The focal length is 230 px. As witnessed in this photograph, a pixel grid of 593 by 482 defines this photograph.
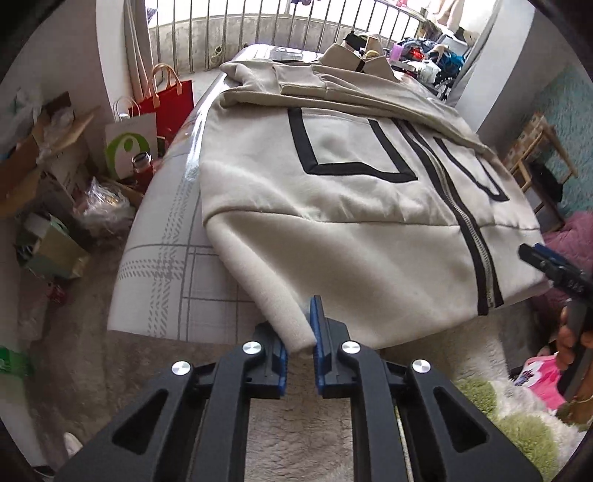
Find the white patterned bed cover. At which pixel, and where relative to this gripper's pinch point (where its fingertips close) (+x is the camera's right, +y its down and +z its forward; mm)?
[166, 267], offset (-83, -23, -2)

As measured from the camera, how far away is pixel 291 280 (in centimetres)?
12.8

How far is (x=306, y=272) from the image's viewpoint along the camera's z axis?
132 mm

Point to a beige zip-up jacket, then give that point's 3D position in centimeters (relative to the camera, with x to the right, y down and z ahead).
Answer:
(333,208), at (2.6, -2.9, 15.7)

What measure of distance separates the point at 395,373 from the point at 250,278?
0.256 feet

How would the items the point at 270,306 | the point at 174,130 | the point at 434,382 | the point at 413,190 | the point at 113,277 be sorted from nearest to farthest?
the point at 434,382, the point at 270,306, the point at 413,190, the point at 113,277, the point at 174,130

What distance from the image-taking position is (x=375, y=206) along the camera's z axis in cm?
16.2

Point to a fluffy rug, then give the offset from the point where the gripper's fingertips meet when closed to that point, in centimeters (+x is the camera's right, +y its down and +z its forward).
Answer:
[277, 426], offset (-1.2, 8.1, -1.5)

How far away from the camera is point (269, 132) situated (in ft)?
0.671

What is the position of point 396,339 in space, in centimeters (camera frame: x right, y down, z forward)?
(6.6, 5.9, 13.2)

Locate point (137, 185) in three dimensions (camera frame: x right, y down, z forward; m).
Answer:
(-0.559, -0.225, 0.637)

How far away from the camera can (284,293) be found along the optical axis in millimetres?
104

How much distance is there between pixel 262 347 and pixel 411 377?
0.179 feet

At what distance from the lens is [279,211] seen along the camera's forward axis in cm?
14.0

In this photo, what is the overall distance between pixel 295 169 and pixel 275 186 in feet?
0.102

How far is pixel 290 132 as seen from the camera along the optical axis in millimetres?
210

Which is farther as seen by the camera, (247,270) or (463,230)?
(463,230)

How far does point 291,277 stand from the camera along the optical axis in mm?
129

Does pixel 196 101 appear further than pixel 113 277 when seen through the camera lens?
Yes

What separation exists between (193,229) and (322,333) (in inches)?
4.28
